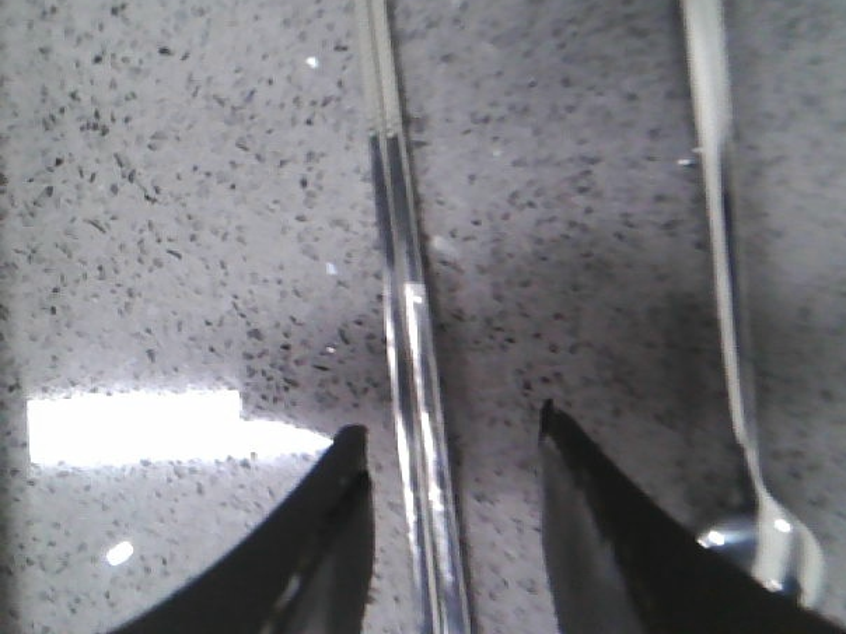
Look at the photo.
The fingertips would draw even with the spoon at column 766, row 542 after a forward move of 1.6 in.
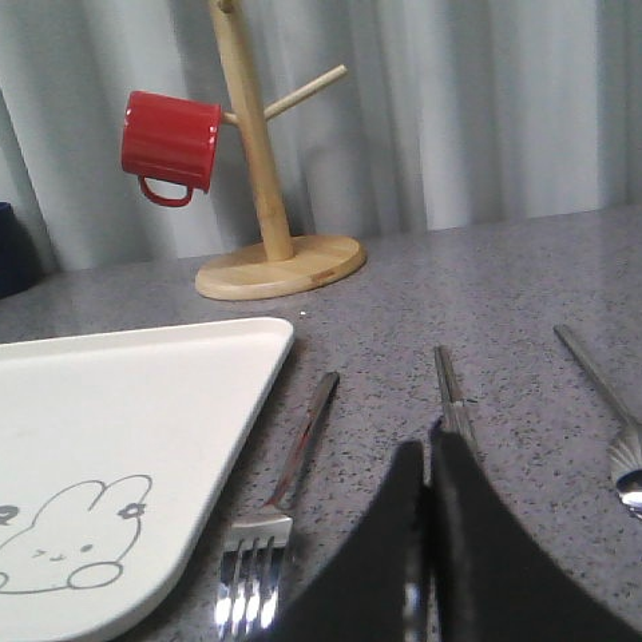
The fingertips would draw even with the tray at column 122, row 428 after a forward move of 8.3 in.
